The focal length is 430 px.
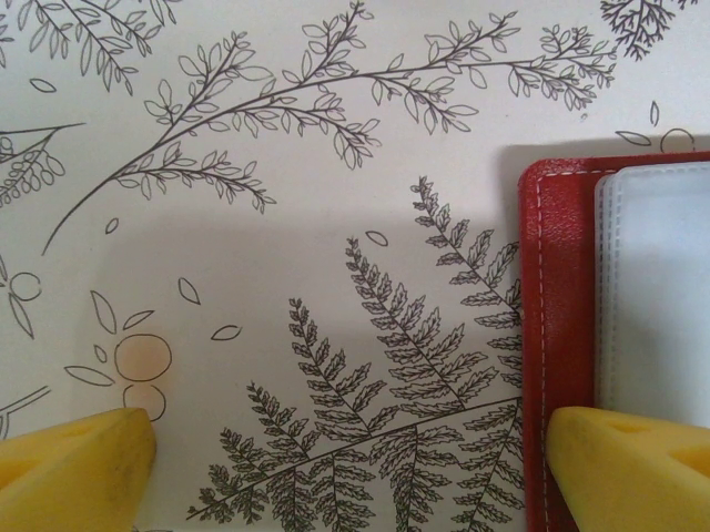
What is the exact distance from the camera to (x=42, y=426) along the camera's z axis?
96 mm

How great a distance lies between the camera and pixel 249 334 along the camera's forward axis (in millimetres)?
95

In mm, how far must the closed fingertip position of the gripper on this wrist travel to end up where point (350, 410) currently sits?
5

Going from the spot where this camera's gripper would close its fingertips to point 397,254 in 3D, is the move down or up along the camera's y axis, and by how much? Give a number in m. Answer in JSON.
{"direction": "up", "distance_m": 0.037}

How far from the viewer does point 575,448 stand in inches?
3.37

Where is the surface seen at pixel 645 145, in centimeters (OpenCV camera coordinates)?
(6.2, -2.6, 9.3)

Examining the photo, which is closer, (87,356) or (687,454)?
(687,454)

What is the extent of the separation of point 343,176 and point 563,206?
0.05 m

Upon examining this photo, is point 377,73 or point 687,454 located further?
point 377,73

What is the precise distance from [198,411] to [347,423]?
0.110 ft

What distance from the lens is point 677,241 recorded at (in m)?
0.08

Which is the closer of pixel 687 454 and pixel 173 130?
pixel 687 454

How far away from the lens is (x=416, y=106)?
0.305ft

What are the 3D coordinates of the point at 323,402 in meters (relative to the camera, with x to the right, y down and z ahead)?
(-0.008, 0.030, 0.095)

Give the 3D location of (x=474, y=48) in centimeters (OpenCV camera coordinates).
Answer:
(2.5, -4.7, 9.2)

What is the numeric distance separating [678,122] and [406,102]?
0.194ft

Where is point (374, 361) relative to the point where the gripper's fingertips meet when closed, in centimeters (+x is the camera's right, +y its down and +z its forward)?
(0.2, -1.3, 0.1)

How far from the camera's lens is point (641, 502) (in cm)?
6.8

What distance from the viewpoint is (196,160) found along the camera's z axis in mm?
94

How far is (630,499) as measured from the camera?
0.230ft

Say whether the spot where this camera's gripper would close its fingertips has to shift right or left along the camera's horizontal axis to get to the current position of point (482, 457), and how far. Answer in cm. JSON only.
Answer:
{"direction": "right", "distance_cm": 2.6}

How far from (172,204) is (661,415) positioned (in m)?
0.11

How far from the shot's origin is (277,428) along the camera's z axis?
0.313 ft
